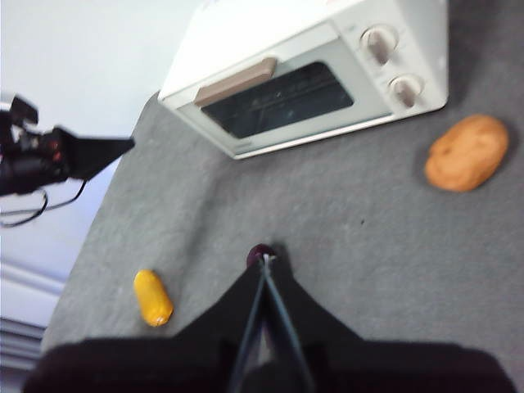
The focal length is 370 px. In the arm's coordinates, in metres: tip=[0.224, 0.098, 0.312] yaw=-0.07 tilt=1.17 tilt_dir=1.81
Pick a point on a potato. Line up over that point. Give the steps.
Potato: at (467, 152)
Spot straight below the gripper: below the image
Error right in the image ≈ 0.085 m
Error up in the image ≈ 0.212 m
Image right, in the arm's axes = (cos(yaw), sin(yaw)) = (cos(-0.07), sin(-0.07)) = (0.998, -0.070)
Image up, in the arm's axes = (-sin(yaw), cos(yaw)) = (0.070, 0.998)
Move = error right × image right + error up × image up = 0.085 × (0.998, -0.070) + 0.212 × (0.070, 0.998) = (0.100, 0.206) m
Target = tip + move = (0.224, 0.098) + (0.100, 0.206) = (0.324, 0.304) m
Distance to move = √(0.100² + 0.206²) = 0.229 m
Lined up before the move (within 0.02 m)? 0.229 ≥ 0.02, so no
